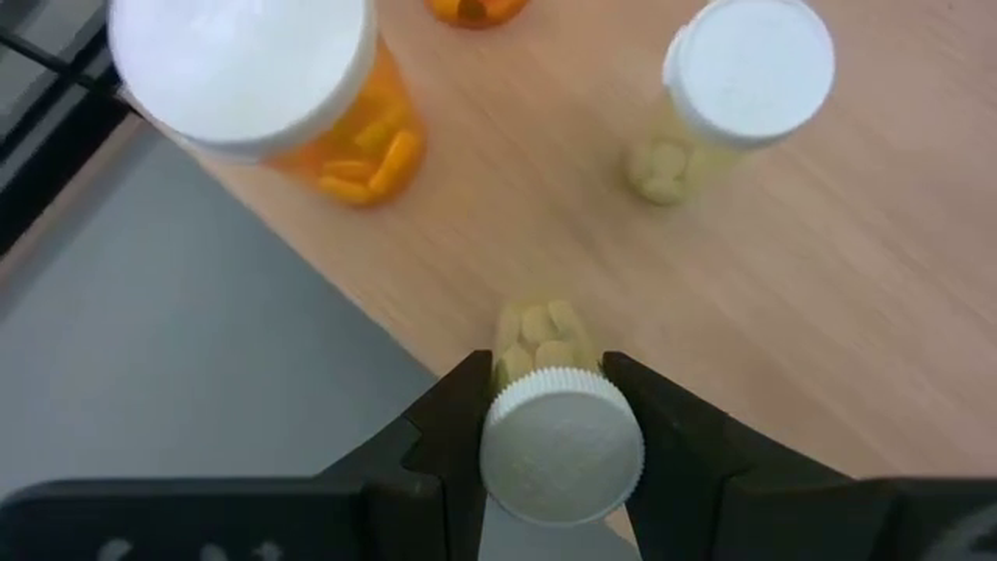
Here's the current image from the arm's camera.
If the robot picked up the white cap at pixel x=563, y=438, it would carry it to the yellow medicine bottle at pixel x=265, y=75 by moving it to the left in the frame.
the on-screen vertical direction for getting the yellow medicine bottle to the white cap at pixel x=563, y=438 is down
